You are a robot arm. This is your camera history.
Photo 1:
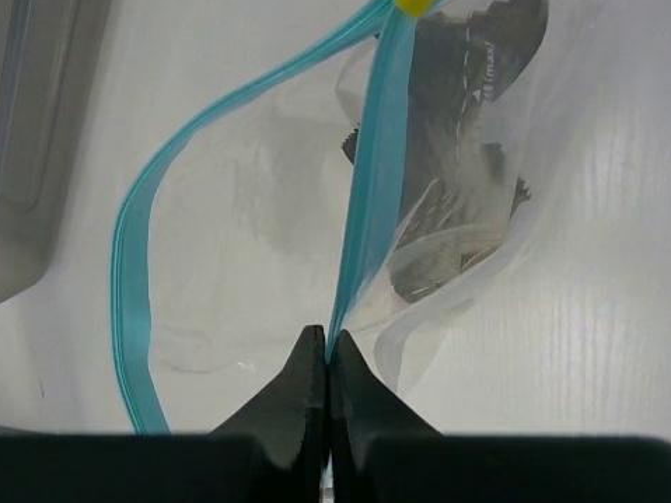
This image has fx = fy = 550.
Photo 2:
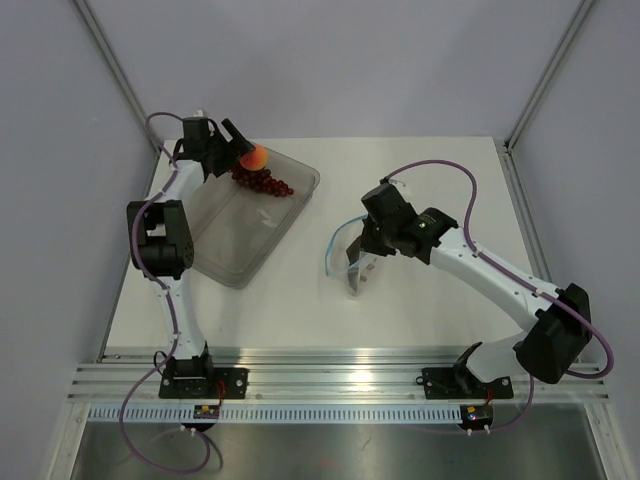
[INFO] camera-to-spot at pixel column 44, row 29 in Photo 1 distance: 36.5 centimeters.
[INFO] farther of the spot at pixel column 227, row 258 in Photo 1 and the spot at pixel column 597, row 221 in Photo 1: The spot at pixel column 227, row 258 in Photo 1.
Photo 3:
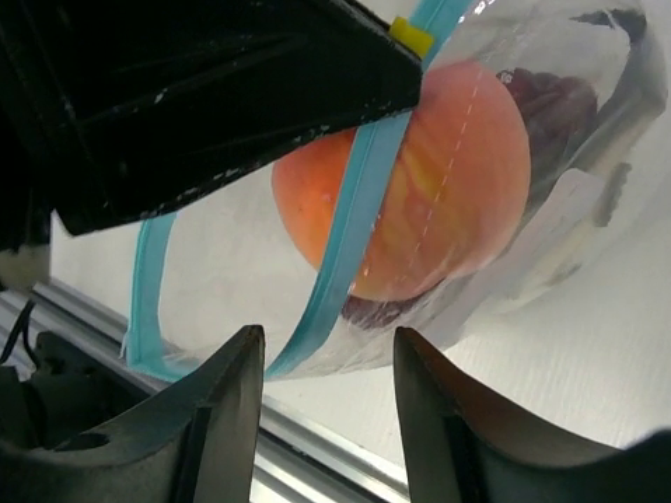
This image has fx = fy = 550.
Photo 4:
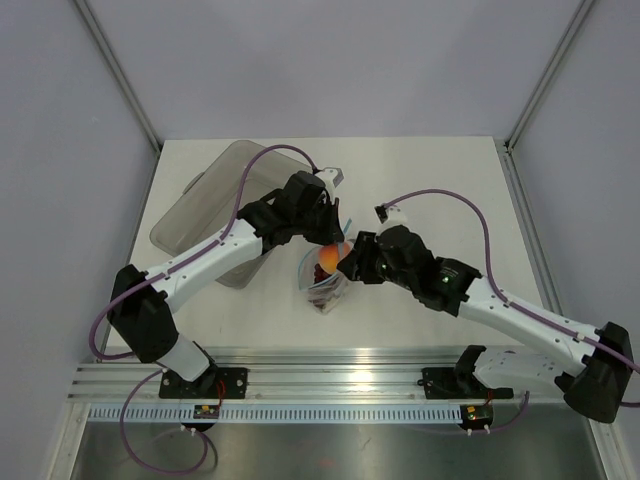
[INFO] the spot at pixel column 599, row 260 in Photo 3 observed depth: 27.9 centimeters.
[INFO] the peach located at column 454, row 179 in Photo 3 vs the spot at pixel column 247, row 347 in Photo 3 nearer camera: The spot at pixel column 247, row 347 in Photo 3.
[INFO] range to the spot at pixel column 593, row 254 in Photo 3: 28.1 centimeters.
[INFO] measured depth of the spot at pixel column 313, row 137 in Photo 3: 12.9 centimeters.
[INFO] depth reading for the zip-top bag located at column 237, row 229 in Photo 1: 35.4 centimeters.
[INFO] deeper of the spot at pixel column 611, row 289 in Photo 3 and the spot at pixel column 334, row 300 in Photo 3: The spot at pixel column 611, row 289 in Photo 3.
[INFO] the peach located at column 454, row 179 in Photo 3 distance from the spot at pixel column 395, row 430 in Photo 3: 23.1 centimeters.
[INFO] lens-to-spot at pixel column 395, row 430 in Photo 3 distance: 33.9 centimeters.
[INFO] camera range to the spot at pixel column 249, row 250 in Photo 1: 35.5 centimeters.
